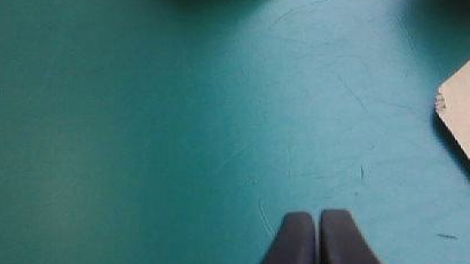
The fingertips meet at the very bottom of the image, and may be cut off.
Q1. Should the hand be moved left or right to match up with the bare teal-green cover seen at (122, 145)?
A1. I'd say left.

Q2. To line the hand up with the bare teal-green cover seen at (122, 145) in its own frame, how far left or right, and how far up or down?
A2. Shift 0.101 metres to the left and 0.056 metres down.

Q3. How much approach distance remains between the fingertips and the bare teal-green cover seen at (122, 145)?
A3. Roughly 0.176 metres ahead of the tips.

